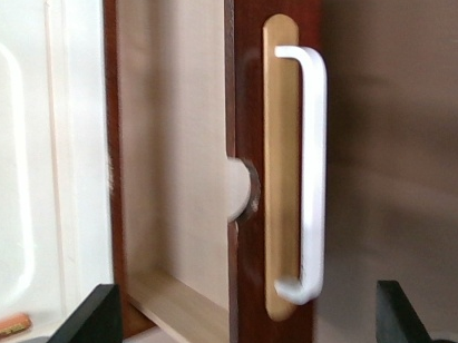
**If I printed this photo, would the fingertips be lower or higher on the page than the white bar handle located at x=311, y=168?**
lower

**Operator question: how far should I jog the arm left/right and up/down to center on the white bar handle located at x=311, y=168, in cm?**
3.5 centimeters right, then 0.8 centimeters up

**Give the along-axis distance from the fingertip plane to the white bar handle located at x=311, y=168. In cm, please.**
11.7 centimeters

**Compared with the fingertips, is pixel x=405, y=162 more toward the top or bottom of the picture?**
top

